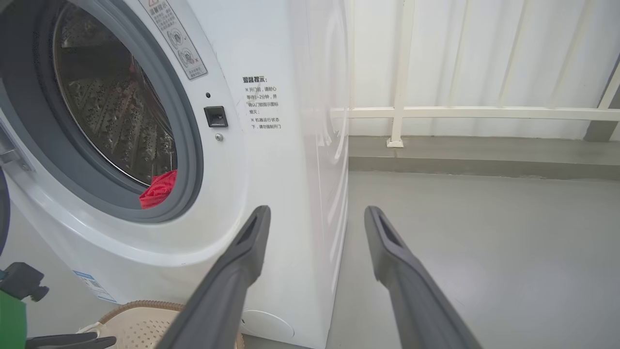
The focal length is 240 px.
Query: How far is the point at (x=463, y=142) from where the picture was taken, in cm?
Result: 110 centimeters.
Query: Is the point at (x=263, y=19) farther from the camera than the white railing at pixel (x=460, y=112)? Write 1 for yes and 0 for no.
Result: 0
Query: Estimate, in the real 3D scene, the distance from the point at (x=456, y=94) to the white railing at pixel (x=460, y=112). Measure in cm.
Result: 8 centimeters.
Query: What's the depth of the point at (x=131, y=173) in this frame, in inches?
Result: 18 inches.
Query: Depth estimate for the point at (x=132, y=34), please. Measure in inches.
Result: 9 inches.
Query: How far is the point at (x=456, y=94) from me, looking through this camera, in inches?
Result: 41 inches.
